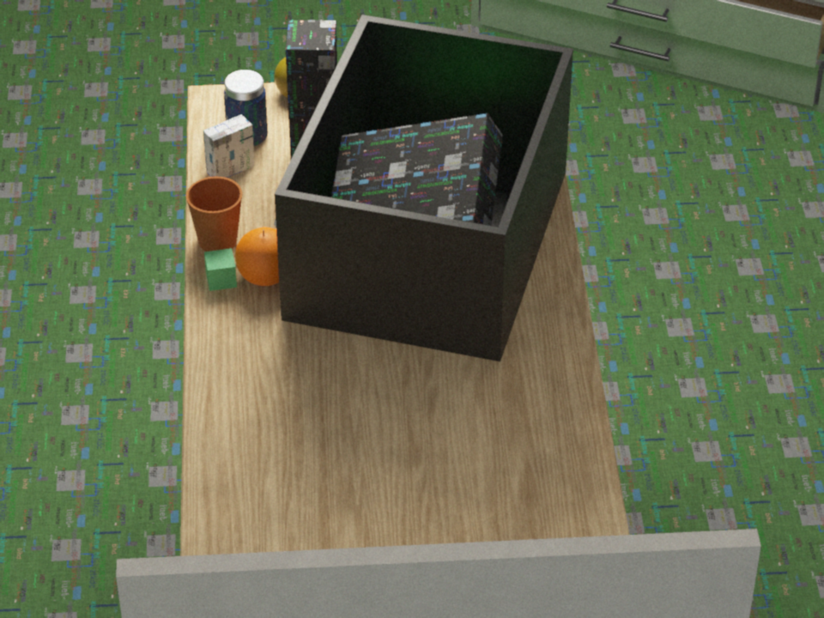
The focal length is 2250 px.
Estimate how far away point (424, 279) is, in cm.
288.0
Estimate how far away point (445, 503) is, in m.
2.76
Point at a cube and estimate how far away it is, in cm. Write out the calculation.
Pixel: (221, 269)
Opposite edges: (218, 250), (223, 288)
Apparent size = sqrt((223 - 218)**2 + (288 - 250)**2) = 38 px
Physical size ~ 5.2 cm
Depth = focal length * physical size / apparent size = 2250 * 5.2 / 38 = 307.9 cm
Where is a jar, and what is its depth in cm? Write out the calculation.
Pixel: (247, 101)
Opposite edges: (225, 109), (266, 107)
Apparent size = sqrt((266 - 225)**2 + (109 - 107)**2) = 41 px
Physical size ~ 5.9 cm
Depth = focal length * physical size / apparent size = 2250 * 5.9 / 41 = 323.8 cm
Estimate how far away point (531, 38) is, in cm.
472.4
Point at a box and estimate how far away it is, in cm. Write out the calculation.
Pixel: (228, 148)
Opposite edges: (226, 120), (231, 175)
Apparent size = sqrt((231 - 226)**2 + (175 - 120)**2) = 55 px
Physical size ~ 8.1 cm
Depth = focal length * physical size / apparent size = 2250 * 8.1 / 55 = 331.4 cm
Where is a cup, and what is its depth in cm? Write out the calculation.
Pixel: (215, 212)
Opposite edges: (214, 177), (214, 250)
Apparent size = 250 - 177 = 73 px
Physical size ~ 10.0 cm
Depth = focal length * physical size / apparent size = 2250 * 10.0 / 73 = 308.2 cm
